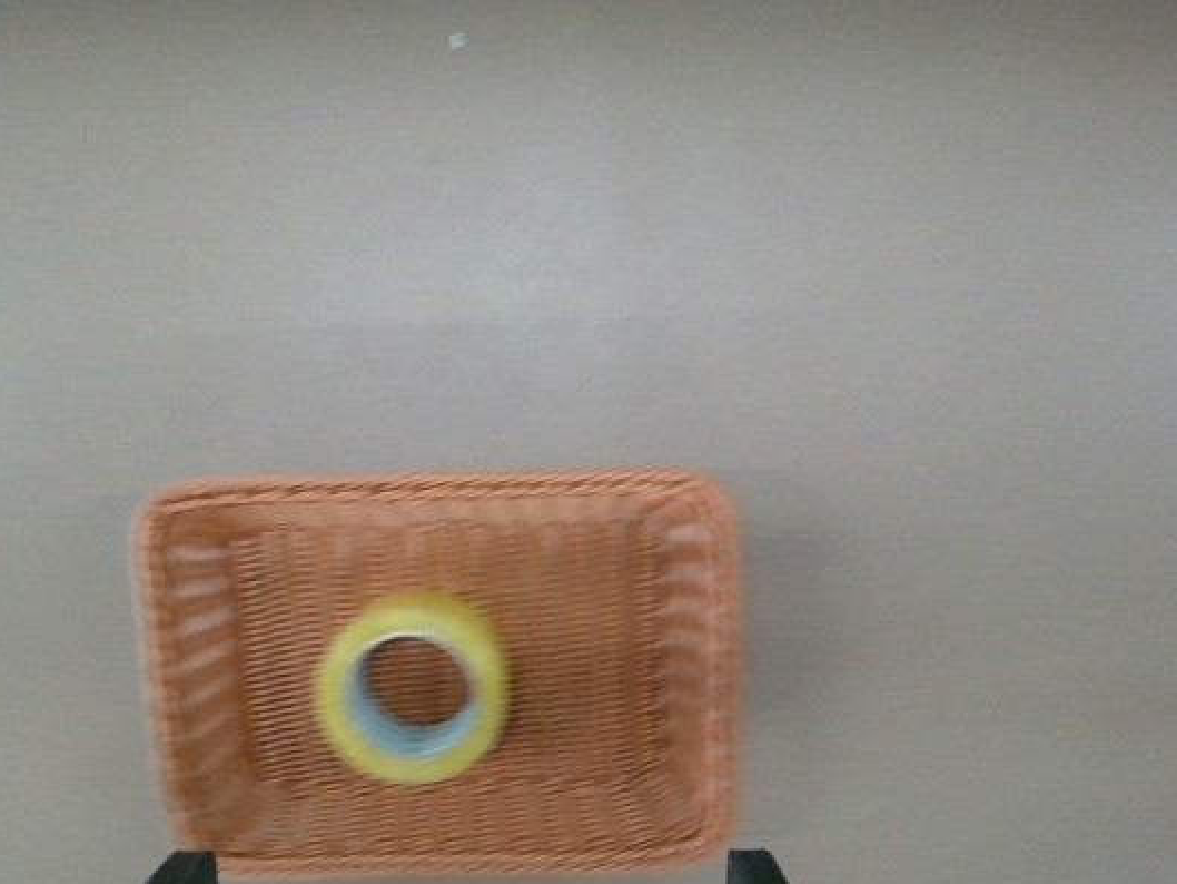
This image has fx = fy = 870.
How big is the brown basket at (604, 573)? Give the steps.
Actual size ≈ 32.7 cm
Edges: (149, 678), (734, 668)
Size in pixels = sqrt((734 - 149)^2 + (678 - 668)^2) = 585 px
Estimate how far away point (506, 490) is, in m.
0.480
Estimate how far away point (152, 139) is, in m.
0.507
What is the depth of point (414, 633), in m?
0.509
